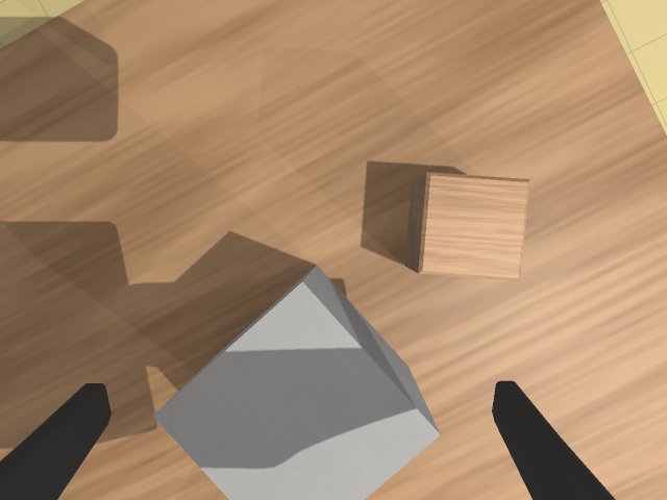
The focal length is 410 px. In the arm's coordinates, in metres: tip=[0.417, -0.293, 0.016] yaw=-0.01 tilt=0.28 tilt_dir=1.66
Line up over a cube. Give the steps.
Cube: pixel (302, 404)
Going straight down, the gripper lands at: (306, 378)
Error right in the image ≈ -0.001 m
Error up in the image ≈ -0.007 m
Image right, in the arm's axes = (cos(yaw), sin(yaw)) = (cos(-0.01), sin(-0.01)) = (1.000, -0.010)
Image up, in the arm's axes = (-sin(yaw), cos(yaw)) = (0.010, 1.000)
Move = error right × image right + error up × image up = -0.001 × (1.000, -0.010) + (-0.007) × (0.010, 1.000) = (-0.001, -0.007) m
Goal = tip + move = (0.417, -0.293) + (-0.001, -0.007) = (0.416, -0.300) m
Length of the move = √((-0.001)² + (-0.007)²) = 0.007 m
Lined up to begin with (within 0.02 m)? 0.007 < 0.02, so yes
